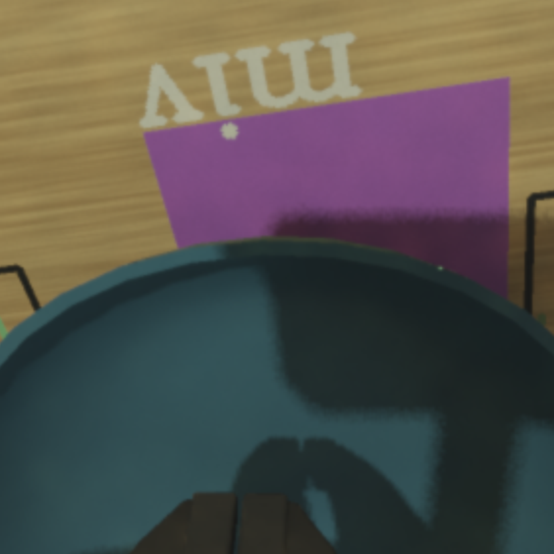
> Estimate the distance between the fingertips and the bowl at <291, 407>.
Looks like 0.056 m.
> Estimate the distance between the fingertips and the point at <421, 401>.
Looks like 0.069 m.
